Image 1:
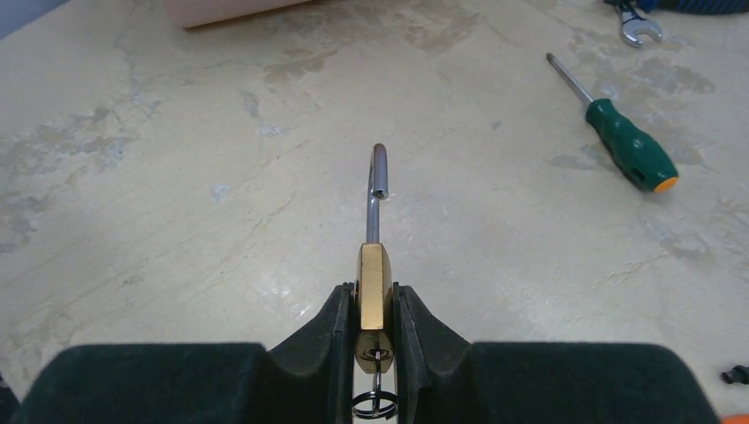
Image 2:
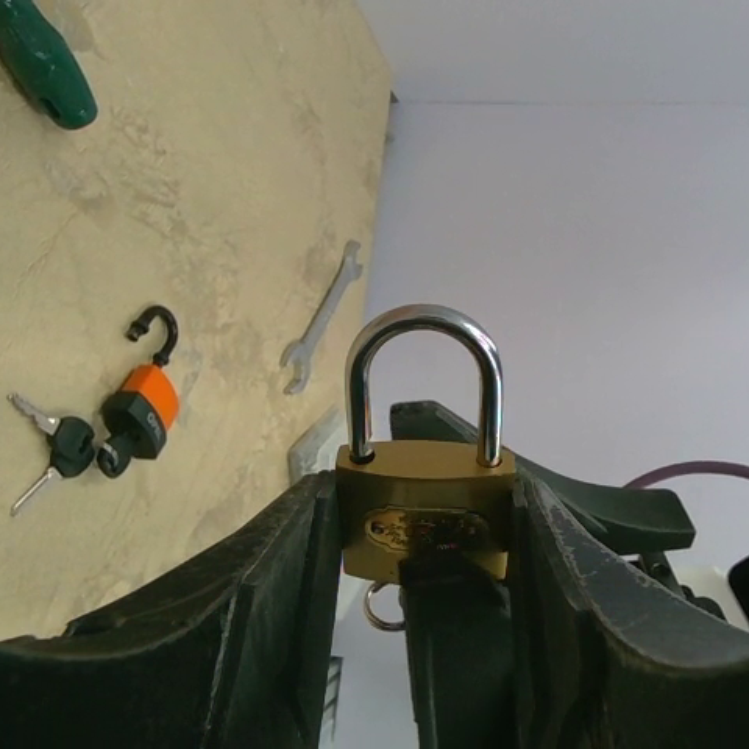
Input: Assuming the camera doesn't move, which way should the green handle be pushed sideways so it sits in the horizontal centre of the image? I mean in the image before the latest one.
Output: left
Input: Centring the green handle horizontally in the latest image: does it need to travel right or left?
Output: right
